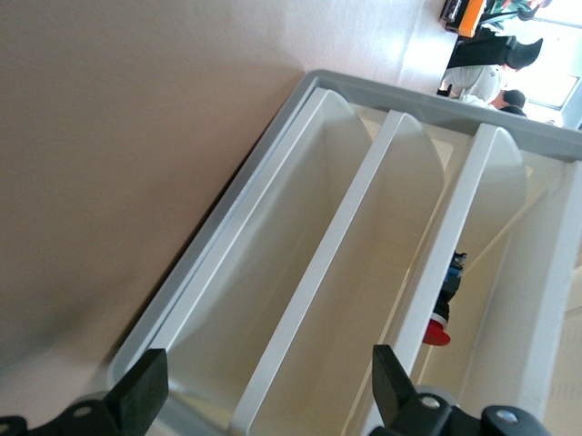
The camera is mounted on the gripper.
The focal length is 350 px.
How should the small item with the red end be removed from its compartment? Grip it gently and lift it out.
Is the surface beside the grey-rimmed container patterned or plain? The surface is plain, with only soft variations of light and shadow.
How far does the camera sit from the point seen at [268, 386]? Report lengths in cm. 19.5 centimetres
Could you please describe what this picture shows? The picture shows a pale, divided container with a grey rim on a brownish surface, a small dark and red item in one compartment, black gripper fingers at the bottom edge, and people in the background.
